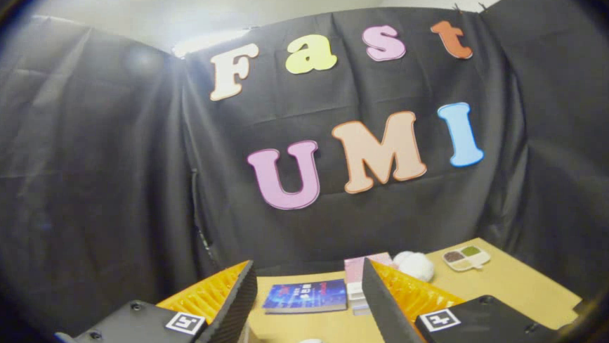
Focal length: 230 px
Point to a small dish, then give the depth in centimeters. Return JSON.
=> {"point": [466, 257], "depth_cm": 61.6}
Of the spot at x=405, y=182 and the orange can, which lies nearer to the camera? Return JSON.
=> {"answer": null}
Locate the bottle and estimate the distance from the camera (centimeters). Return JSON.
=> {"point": null, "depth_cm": null}
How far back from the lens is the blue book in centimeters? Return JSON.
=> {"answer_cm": 61.9}
